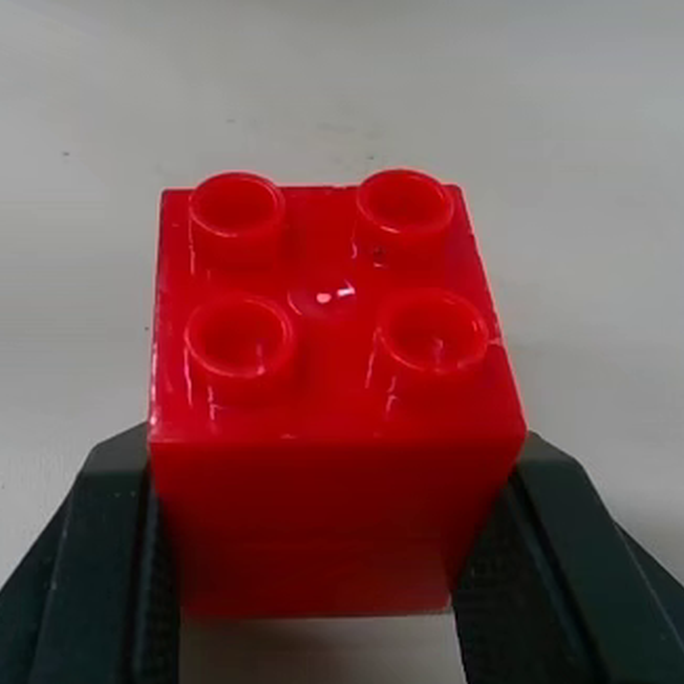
What does the red cube measure across?
A. 2 cm
B. 3 cm
B. 3 cm
What distance is the red cube from the camera at?
A. 3 cm
B. 7 cm
B. 7 cm
How big is the red cube along its longest side?
A. 9 cm
B. 4 cm
C. 2 cm
B. 4 cm
